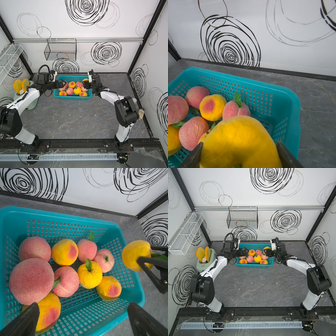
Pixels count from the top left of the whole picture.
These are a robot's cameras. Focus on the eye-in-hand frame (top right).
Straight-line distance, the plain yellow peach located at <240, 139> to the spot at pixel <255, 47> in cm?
35.7
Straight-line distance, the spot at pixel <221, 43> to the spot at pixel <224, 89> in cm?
24.6
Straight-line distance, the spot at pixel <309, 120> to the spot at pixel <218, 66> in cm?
40.6
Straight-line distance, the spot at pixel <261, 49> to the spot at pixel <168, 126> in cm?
38.2
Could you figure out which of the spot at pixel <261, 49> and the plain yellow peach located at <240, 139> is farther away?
spot at pixel <261, 49>
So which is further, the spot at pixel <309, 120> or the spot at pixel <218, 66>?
spot at pixel <218, 66>
